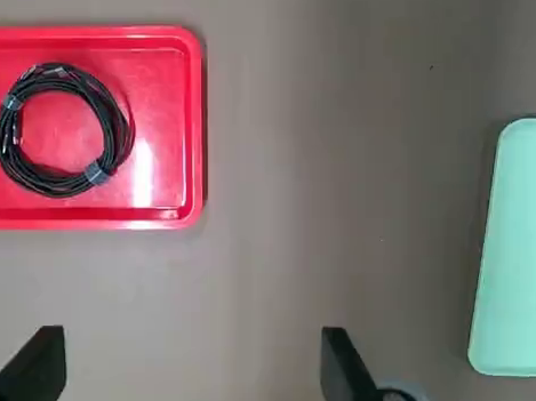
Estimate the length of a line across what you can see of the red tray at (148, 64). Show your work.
True size ~ 26.3 cm
Opposite edges: (73, 27), (73, 227)
Size in the image = 227 - 27 = 200 px
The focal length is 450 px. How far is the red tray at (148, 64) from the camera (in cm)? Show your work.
Depth = focal length * true size / size in the image = 450 * 26.3 / 200 = 59.2 cm
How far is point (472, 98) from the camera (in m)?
0.593
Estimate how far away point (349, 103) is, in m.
0.597
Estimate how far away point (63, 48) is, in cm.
58.6
